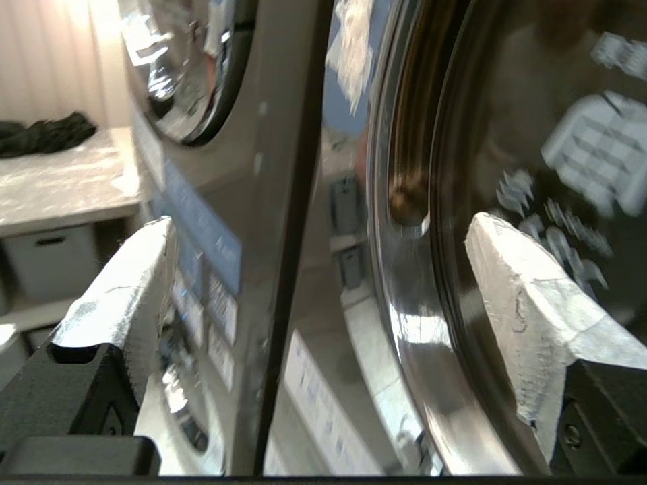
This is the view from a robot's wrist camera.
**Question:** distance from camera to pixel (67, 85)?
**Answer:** 128.1 cm

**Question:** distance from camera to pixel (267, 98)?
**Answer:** 42.0 cm

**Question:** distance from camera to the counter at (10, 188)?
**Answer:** 108.8 cm

